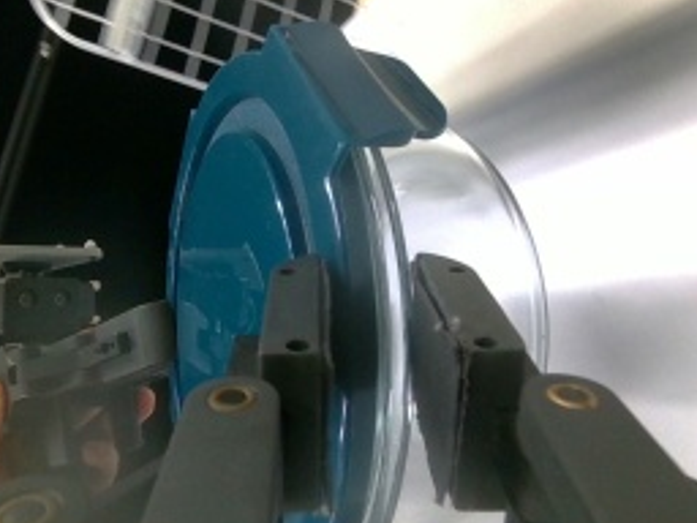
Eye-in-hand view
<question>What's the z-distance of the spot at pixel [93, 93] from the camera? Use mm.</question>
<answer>approx. 1244 mm</answer>
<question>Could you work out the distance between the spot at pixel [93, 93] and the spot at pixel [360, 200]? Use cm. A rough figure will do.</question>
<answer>approx. 132 cm</answer>
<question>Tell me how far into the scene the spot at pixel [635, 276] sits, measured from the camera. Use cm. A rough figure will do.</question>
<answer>approx. 22 cm</answer>
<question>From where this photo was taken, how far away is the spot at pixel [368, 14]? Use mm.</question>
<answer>approx. 499 mm</answer>
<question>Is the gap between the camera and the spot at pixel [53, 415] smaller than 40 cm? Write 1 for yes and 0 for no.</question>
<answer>1</answer>
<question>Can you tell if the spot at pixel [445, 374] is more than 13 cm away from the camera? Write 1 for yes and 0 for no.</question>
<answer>0</answer>
